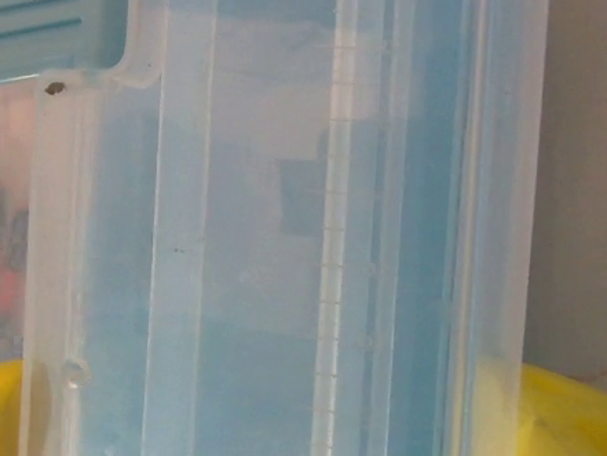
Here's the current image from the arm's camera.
Prompt: Give me the difference in range between the spot at pixel (237, 101) and the spot at pixel (559, 448), the first being farther. Give it in cm.
Response: Approximately 7.7 centimeters.

Prompt: Give me the difference in range between the spot at pixel (589, 159) and the spot at pixel (167, 218), the first being farther. Give it in cm.
Response: Approximately 4.4 centimeters.

Prompt: does the spot at pixel (142, 117) exceed 30 centimeters in distance from the camera
Reply YES or NO.
Response: NO

